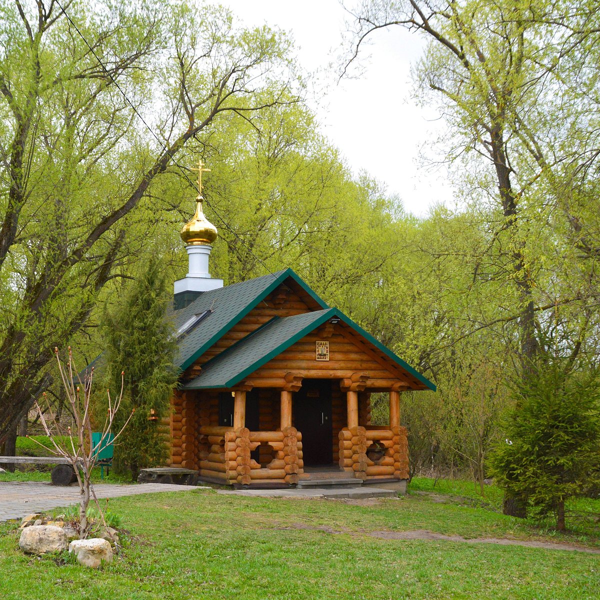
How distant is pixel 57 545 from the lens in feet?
25.8

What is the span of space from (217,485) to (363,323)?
13.5m

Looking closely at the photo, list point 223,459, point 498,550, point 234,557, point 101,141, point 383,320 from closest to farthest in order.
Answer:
1. point 234,557
2. point 498,550
3. point 223,459
4. point 101,141
5. point 383,320

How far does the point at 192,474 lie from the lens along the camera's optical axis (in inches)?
639

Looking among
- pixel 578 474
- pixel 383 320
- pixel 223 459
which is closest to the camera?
pixel 578 474

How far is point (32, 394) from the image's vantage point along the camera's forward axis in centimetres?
2117

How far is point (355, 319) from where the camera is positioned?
1121 inches

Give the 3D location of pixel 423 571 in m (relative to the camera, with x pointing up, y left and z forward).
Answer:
(-3.06, -1.40, 8.49)

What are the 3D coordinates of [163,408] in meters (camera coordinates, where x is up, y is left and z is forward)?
(-2.34, 2.94, 16.25)

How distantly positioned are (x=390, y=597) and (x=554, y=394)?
7350mm

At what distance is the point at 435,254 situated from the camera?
17.4 m

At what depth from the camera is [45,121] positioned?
1769 cm

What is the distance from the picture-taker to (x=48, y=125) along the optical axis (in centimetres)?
1769

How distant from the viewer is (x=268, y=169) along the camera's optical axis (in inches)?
1110

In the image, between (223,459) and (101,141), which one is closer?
(223,459)

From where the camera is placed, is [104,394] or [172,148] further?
[172,148]

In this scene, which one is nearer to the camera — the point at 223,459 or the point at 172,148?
the point at 223,459

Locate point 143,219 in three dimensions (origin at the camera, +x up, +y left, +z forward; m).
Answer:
(2.32, 4.49, 21.59)

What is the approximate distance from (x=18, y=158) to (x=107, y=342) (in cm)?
460

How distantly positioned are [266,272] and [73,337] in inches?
347

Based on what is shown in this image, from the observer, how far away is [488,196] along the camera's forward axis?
57.1 feet

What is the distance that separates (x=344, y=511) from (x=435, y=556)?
3.80m

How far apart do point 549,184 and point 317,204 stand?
15.7m
